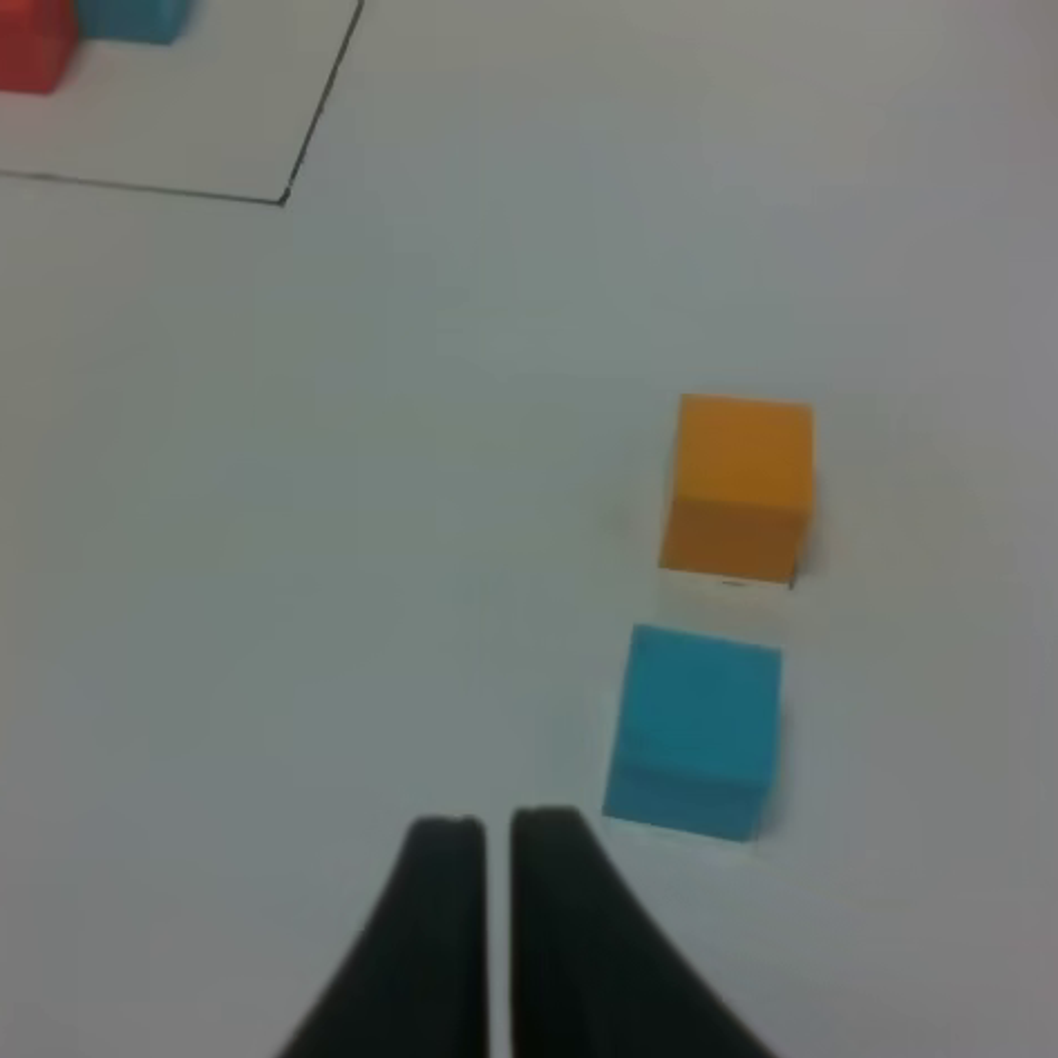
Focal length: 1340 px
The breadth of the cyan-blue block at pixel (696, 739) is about 1.6 inches.
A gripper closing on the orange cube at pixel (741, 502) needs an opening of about 1.6 inches.
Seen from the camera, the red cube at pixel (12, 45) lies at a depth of 21.1 inches.
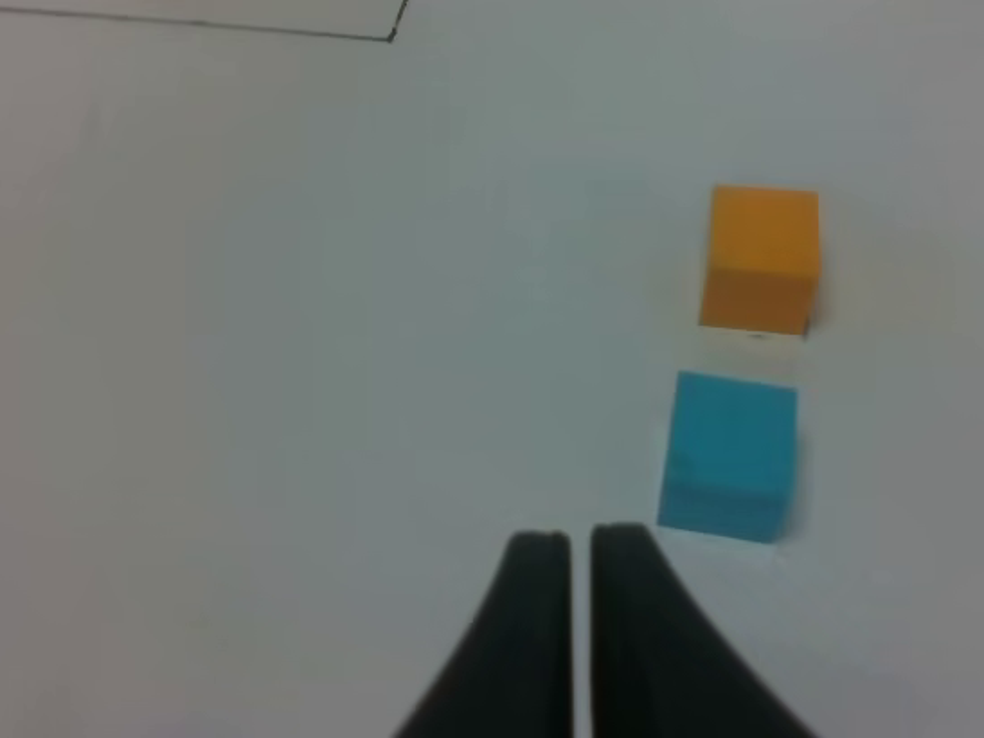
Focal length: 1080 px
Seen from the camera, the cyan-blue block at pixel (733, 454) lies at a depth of 13.9 inches.
